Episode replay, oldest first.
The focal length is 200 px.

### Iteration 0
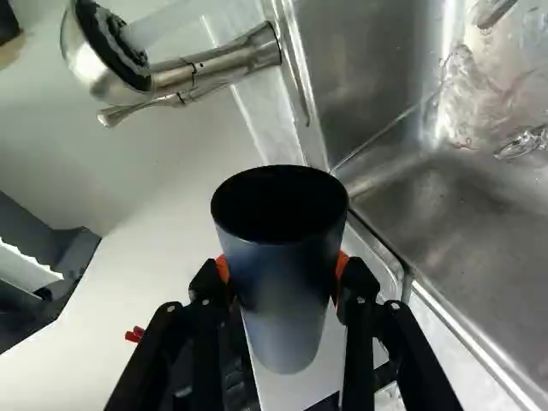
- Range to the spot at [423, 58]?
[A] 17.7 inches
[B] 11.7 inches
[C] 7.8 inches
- [B] 11.7 inches
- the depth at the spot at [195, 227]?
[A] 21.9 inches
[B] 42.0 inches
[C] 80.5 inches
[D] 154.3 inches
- [A] 21.9 inches

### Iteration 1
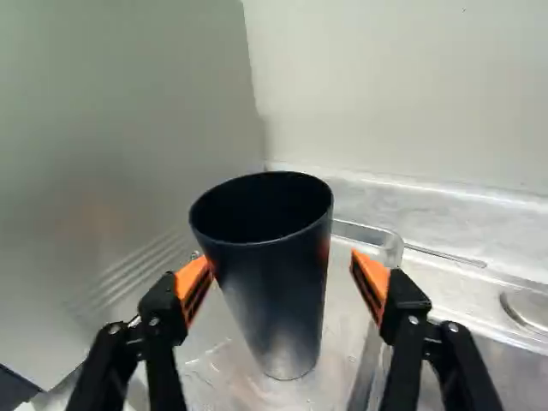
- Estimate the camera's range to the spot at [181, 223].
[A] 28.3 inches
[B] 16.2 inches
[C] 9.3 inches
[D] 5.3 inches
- [C] 9.3 inches
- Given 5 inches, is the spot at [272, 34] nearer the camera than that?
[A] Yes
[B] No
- [B] No
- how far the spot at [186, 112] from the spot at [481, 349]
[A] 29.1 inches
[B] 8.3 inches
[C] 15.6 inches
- [C] 15.6 inches
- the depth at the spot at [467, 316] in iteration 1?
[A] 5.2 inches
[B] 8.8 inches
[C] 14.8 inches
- [B] 8.8 inches
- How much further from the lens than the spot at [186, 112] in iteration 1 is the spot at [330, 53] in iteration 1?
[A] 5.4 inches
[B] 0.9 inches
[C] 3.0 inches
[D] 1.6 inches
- [C] 3.0 inches
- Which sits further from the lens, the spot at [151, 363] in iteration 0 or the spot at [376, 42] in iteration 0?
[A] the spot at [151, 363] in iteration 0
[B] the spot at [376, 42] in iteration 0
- [B] the spot at [376, 42] in iteration 0
